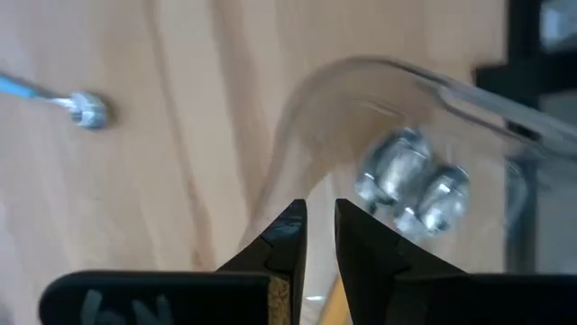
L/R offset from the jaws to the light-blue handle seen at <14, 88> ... 9.3 in to the left
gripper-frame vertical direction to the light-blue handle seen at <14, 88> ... up
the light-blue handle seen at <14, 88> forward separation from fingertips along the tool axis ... 5.7 in
